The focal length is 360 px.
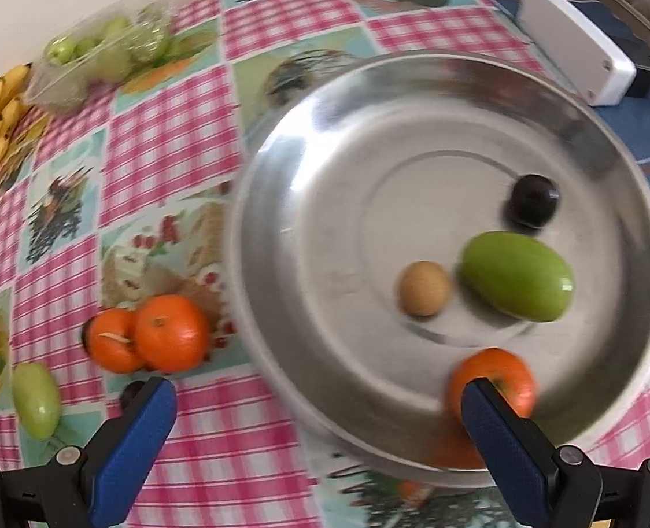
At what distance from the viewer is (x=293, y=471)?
5.84 inches

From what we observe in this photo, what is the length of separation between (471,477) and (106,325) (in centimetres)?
18.4

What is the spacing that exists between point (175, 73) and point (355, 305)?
0.26 meters

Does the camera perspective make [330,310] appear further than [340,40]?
No

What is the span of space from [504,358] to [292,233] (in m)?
0.12

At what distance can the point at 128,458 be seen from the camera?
6.7cm

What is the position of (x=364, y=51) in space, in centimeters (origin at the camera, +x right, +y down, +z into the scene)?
(3.1, -16.3, 23.6)

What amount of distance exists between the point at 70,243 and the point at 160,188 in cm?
9.3

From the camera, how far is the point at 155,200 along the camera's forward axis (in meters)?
0.22

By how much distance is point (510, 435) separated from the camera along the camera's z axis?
0.07 meters

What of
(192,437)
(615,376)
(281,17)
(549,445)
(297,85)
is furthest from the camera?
(281,17)

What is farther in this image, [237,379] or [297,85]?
[297,85]

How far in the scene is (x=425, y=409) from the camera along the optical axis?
146mm

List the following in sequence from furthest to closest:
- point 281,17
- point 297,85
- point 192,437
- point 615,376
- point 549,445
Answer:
point 281,17 > point 297,85 > point 192,437 > point 615,376 > point 549,445

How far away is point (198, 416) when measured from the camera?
16.6 centimetres

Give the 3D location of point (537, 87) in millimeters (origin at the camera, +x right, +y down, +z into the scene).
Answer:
(129, -109, 167)

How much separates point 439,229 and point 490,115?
0.09 m

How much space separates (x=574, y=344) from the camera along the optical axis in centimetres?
14.3

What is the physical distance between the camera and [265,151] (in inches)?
6.98

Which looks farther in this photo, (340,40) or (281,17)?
(281,17)

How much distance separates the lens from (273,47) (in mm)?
253

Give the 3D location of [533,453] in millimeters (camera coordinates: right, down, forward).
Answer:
(49, 43, 64)

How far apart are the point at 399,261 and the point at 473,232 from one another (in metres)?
0.04
